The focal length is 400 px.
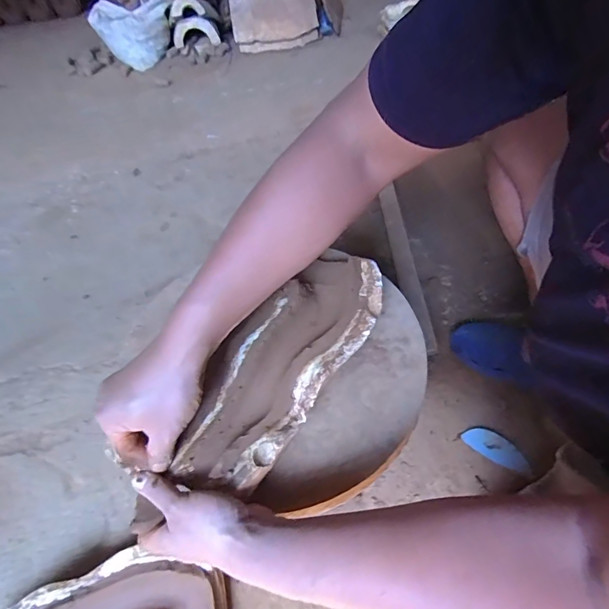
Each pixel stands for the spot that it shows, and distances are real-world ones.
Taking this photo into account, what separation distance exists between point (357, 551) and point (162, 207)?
114.2 centimetres

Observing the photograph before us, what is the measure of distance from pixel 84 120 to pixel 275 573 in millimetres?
1764

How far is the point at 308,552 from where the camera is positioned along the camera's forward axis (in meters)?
0.296

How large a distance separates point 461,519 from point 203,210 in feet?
3.631

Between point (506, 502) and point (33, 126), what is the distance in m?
1.861

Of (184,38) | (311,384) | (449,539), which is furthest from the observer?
(184,38)

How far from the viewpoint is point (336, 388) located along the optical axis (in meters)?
0.482

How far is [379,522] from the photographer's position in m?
0.289

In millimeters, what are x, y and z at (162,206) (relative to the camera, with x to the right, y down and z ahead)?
(-434, -298, 1211)

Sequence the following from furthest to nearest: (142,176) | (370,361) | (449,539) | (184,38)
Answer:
(184,38)
(142,176)
(370,361)
(449,539)

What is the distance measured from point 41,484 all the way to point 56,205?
2.813 ft

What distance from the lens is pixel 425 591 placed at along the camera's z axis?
0.244 meters

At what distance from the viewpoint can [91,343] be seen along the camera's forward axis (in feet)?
2.999

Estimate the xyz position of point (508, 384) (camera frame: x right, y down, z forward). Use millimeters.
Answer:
(383, 150, 743)

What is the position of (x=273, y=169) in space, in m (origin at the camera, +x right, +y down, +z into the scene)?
(-0.027, -0.118, 0.349)

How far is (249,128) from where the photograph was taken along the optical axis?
1451 mm

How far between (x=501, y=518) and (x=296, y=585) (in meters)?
0.155

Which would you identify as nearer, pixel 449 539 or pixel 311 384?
pixel 449 539

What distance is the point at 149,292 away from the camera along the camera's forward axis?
99.3cm

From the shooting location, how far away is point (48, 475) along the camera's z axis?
2.384ft

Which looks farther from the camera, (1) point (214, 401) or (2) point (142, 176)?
(2) point (142, 176)

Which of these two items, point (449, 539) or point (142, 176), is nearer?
point (449, 539)

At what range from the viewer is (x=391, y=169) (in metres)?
0.353
